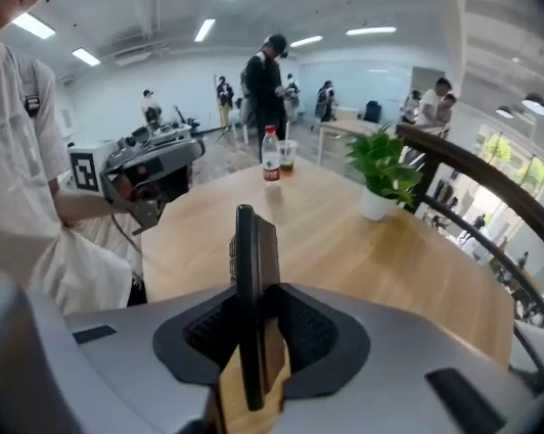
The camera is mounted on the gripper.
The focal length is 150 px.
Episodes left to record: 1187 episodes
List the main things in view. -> Gripper, dark flat object, wooden table, bottle, cup, potted plant, people, railing, ceiling lights
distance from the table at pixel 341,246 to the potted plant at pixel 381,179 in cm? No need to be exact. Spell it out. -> Twenty-one centimetres
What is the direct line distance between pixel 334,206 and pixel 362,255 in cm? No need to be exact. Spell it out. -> Nineteen centimetres
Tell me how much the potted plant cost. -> I can't tell the plant's price from a photo.
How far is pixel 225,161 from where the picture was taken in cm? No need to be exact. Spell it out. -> Two hundred thirty-two centimetres
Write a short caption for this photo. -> Gripper holding a dark, flat object over a wooden table
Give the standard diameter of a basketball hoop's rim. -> 18 inches (about 46 cm)
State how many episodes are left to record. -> 1187 episodes
